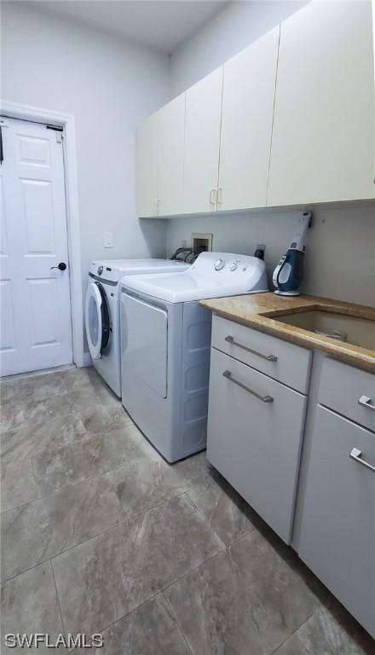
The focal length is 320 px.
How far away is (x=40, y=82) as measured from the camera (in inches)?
91.1

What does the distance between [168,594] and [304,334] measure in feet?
3.37

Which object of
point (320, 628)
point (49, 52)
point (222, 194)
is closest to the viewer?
point (320, 628)

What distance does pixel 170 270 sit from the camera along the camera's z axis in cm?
230

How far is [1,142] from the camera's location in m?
2.31

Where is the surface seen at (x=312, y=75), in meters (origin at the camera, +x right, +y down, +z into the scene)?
(0.49, -0.99, 1.24)

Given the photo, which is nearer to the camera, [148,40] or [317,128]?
[317,128]

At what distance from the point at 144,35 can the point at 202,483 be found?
127 inches

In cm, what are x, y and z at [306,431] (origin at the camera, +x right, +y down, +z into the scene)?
(40, 35, 107)

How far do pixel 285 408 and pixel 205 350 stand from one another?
2.01ft

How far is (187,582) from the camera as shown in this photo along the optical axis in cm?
115

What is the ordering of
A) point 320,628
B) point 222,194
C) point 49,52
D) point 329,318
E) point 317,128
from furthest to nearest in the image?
point 49,52 > point 222,194 > point 329,318 > point 317,128 > point 320,628

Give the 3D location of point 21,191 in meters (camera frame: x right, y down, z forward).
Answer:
(-1.30, -1.07, 2.47)

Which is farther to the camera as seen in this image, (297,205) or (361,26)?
(297,205)

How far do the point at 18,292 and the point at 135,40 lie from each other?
88.6 inches

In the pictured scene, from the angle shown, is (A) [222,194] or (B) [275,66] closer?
(B) [275,66]

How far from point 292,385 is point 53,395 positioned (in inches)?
77.9

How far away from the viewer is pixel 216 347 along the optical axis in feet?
4.73

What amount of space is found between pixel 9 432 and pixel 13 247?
4.70ft

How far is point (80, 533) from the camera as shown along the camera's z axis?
4.38 ft

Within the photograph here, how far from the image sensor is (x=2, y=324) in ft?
8.55

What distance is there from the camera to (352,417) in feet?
2.96

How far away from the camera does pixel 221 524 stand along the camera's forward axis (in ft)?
4.57
